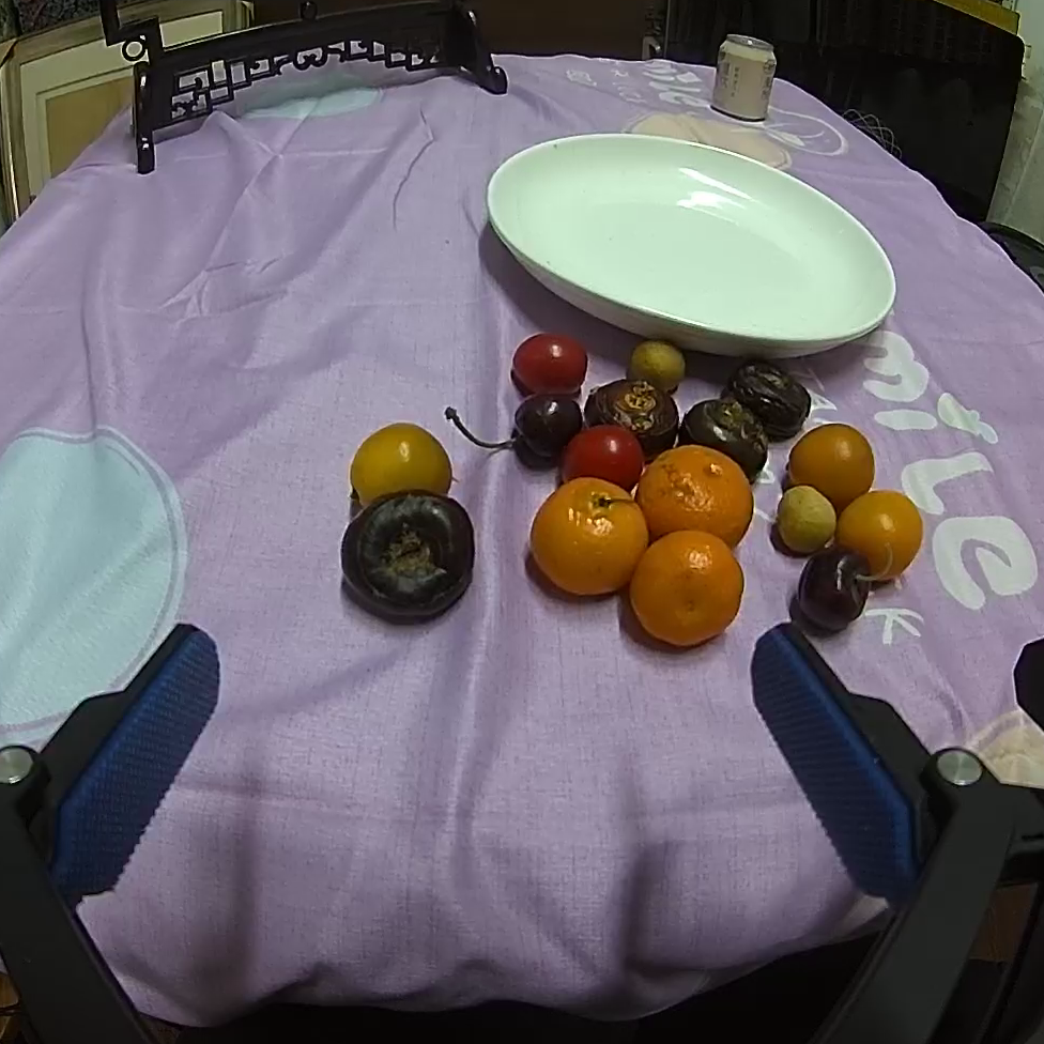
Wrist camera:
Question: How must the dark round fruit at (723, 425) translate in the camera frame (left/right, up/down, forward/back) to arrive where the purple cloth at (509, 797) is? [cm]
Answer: 9.1 to the left, 10.9 down and 8.8 back

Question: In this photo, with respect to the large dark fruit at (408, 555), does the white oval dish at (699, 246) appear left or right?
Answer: right

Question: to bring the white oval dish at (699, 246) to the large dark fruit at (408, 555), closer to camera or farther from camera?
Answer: closer

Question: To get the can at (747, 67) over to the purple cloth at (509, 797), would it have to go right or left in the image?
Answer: left

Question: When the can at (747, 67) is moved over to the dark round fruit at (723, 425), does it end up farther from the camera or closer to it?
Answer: closer

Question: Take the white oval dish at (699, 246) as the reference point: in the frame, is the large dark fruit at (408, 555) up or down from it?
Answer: down

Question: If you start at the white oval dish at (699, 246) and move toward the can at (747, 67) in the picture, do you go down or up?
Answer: up

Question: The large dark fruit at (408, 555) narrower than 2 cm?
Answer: No

